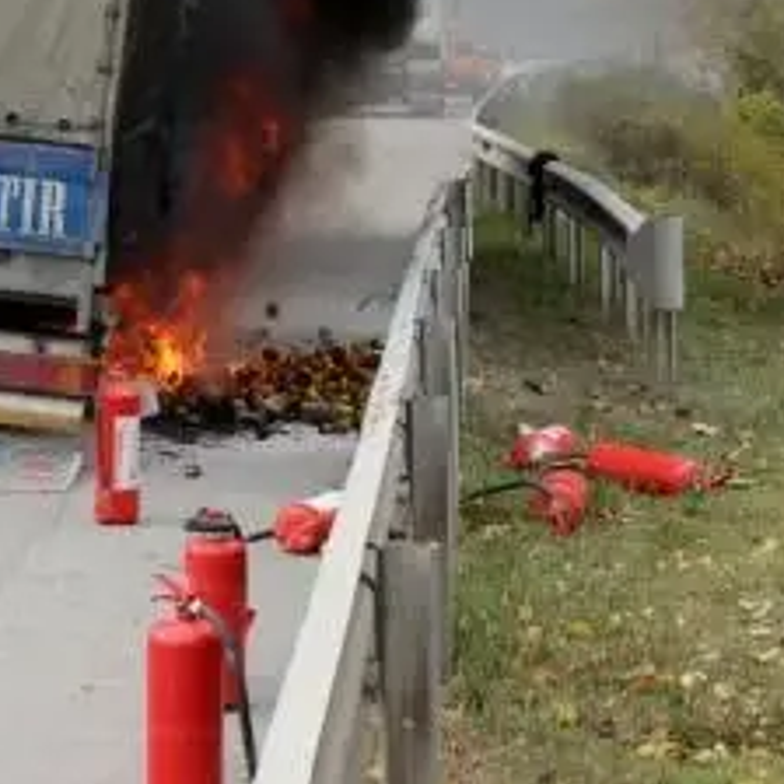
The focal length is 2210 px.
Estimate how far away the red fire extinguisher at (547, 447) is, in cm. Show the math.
Opposite edges: (508, 453), (585, 450)
Physical span ≈ 29.5 cm
Span in pixels = √((585 - 508)² + (453 - 450)²) = 77 px
Distance from the camera = focal length · physical span / span in pixels = 2210 · 29.5 / 77 = 846.7 cm
